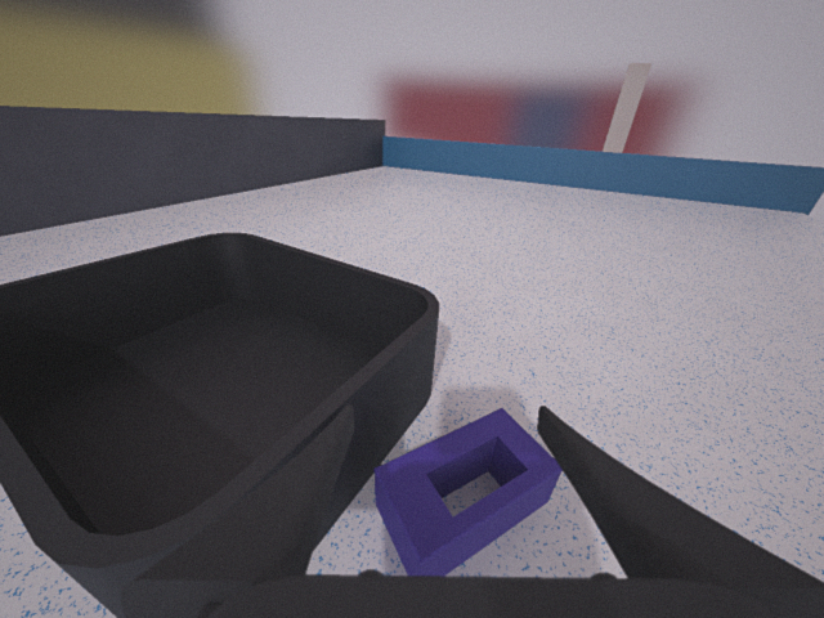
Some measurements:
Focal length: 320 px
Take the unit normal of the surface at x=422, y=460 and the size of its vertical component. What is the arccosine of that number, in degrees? around 0 deg
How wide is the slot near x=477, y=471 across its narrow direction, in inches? around 0.8 inches
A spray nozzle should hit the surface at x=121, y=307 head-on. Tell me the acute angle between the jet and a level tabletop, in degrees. around 0 deg
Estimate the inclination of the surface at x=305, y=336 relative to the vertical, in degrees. around 90 deg
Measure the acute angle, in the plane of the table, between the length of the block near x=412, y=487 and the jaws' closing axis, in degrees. around 30 deg
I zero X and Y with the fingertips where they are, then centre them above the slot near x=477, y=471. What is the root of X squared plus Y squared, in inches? around 0.7 inches
